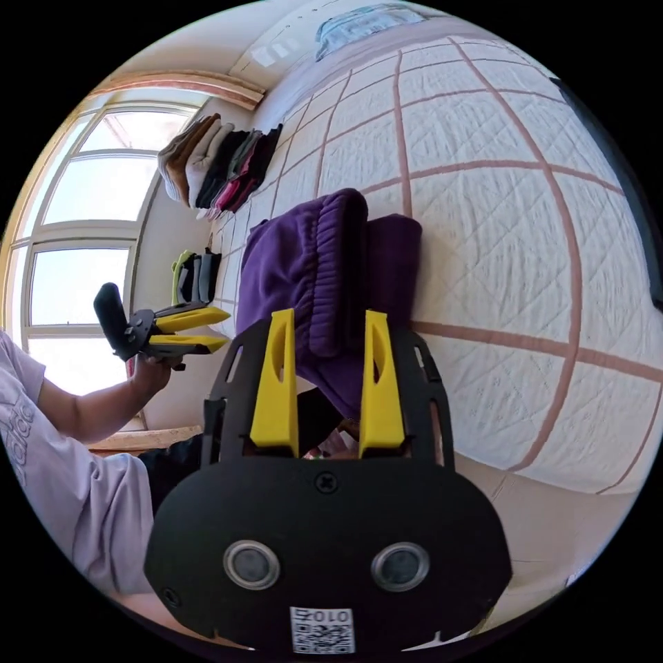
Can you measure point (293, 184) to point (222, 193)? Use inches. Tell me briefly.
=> The distance of point (293, 184) from point (222, 193) is about 16.8 in.
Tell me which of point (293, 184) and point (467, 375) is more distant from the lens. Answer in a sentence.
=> Checking point (293, 184) against point (467, 375), the farther from the camera turns out to be point (293, 184).
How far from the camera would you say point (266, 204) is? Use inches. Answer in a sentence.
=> From the viewpoint of this photo, point (266, 204) is 18.5 in away.
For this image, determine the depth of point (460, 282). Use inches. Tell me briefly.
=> Looking through the camera, point (460, 282) is about 6.3 in away.
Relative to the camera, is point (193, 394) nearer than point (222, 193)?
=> No
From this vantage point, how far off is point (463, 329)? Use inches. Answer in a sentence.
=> As far as I can tell, point (463, 329) is 6.4 in from the camera.
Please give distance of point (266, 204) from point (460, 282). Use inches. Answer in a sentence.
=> The segment joining point (266, 204) and point (460, 282) has a length of 22.1 in.
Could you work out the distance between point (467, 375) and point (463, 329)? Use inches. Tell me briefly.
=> The estimated distance from point (463, 329) to point (467, 375) is 1.8 in.
